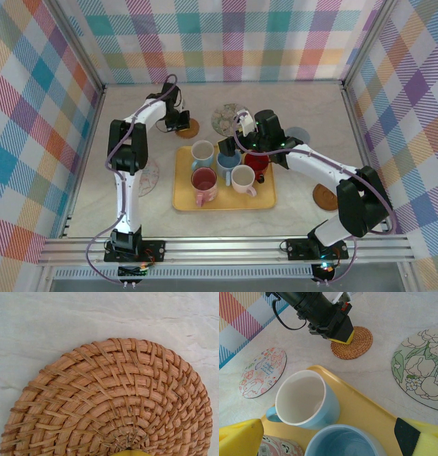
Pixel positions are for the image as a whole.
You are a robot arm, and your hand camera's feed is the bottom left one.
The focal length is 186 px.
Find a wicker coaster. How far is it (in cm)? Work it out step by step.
Position in the image: (108, 413)
Endpoints: (2, 434), (207, 396)
Size in the image = sqrt((207 - 2)**2 + (434 - 396)**2) = 208 px
Physical size ~ 9.7 cm
Depth = focal length * physical size / size in the image = 186 * 9.7 / 208 = 8.7 cm
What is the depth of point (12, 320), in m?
0.07
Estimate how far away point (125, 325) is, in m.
0.08
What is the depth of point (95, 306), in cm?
7.6
